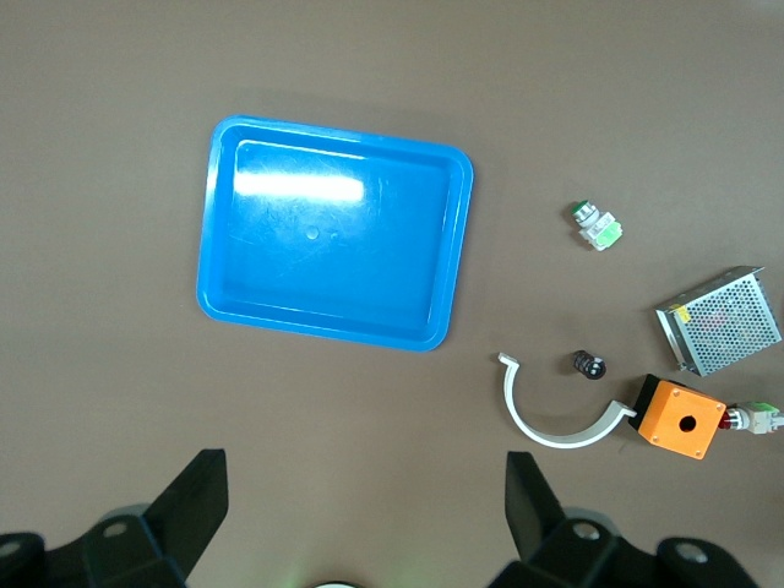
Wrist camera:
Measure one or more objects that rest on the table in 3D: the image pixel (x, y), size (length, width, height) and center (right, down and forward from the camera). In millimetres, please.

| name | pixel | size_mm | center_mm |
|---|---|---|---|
| black cylindrical part | [593, 368] | [30, 27, 47] | [256, 91, 620] |
| blue plastic tray | [339, 234] | [329, 262, 27] | [-76, -75, 619] |

